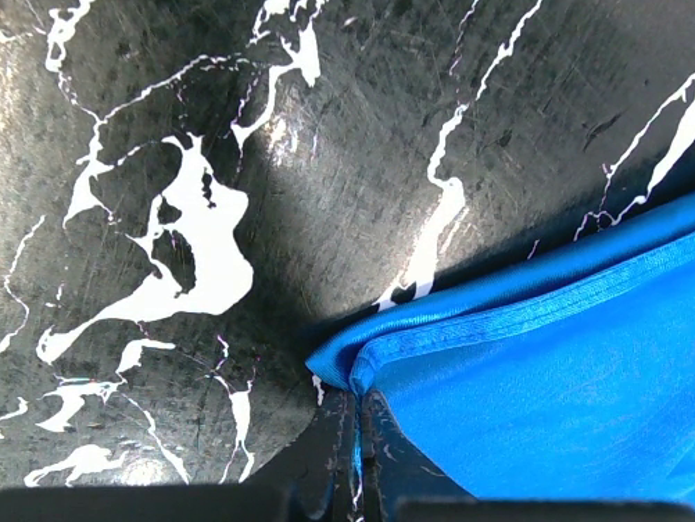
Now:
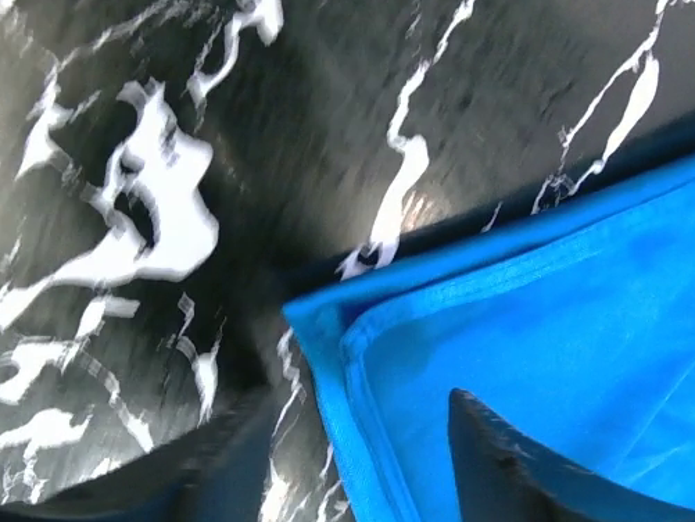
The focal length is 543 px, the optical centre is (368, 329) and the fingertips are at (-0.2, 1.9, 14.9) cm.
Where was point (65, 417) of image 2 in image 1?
[103, 452]
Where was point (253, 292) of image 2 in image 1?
[287, 331]
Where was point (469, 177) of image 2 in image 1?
[507, 212]
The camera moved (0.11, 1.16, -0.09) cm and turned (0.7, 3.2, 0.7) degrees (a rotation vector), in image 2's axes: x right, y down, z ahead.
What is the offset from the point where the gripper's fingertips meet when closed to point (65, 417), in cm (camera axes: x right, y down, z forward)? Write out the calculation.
In image 1: (103, 452)
Lens distortion: small
Without the rotation = (103, 452) rotated by (-0.7, -3.2, -0.7) degrees = (65, 466)
Disparity in y = 466 - 417 = 49 px
Pixels from centre = 466 - 329 = 137 px
Depth = (focal length × move down - pixels from centre × move ahead) / disparity = (543 × 1.16 - 137 × (-0.09)) / 49 = (629.88 - (-12.33)) / 49 = 642.21 / 49 = 13.1 cm
Right of the camera = (x - centre x) × depth / focal length = (65 - 368) × 13.1 / 543 = -7.3 cm
Down from the camera = (y - centre y) × depth / focal length = (417 - 329) × 13.1 / 543 = 2.1 cm
From the fingertips = (right, down, depth) - fingertips = (-7.3, 2.1, 13.1) - (-0.2, 1.9, 14.9) = (-7.1, 0.2, -1.8) cm
If I closed now, would that point be between the fingertips? no
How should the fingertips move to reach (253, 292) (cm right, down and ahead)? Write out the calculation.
In image 1: (287, 331)
Lens distortion: small
Without the rotation = (287, 331) rotated by (-0.7, -3.2, -0.7) degrees = (256, 339)
Disparity in y = 339 - 292 = 47 px
Pixels from centre = 339 - 329 = 10 px
Depth = (focal length × move down - pixels from centre × move ahead) / disparity = (543 × 1.16 - 10 × (-0.09)) / 47 = (629.88 - (-0.9)) / 47 = 630.78 / 47 = 13.4 cm
Right of the camera = (x - centre x) × depth / focal length = (253 - 368) × 13.4 / 543 = -2.8 cm
Down from the camera = (y - centre y) × depth / focal length = (292 - 329) × 13.4 / 543 = -0.9 cm
From the fingertips = (right, down, depth) - fingertips = (-2.8, -0.9, 13.4) - (-0.2, 1.9, 14.9) = (-2.6, -2.8, -1.5) cm
If I closed now, would that point be between the fingertips? no
